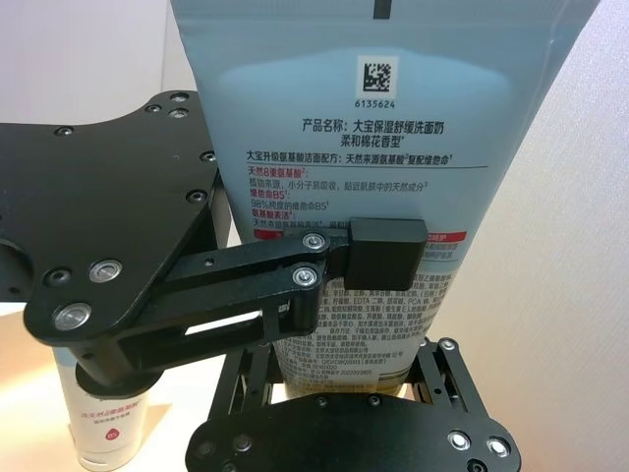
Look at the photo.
Query: How far away from the viewer does the point at (242, 458) sit? Measure in inches. No need to be exact.
Result: 4 in.
Query: Please compute the straight-line distance between the point at (281, 442) and the point at (229, 145). Measure in inches. No need to be exact.
Result: 3 in.
Query: Find the distance between the point at (229, 145) and the camera. Measure in inches. No need to be exact.
Result: 3 in.
Query: I want the one farther from the camera, the point at (263, 413) or the point at (392, 221).
Result: The point at (263, 413).
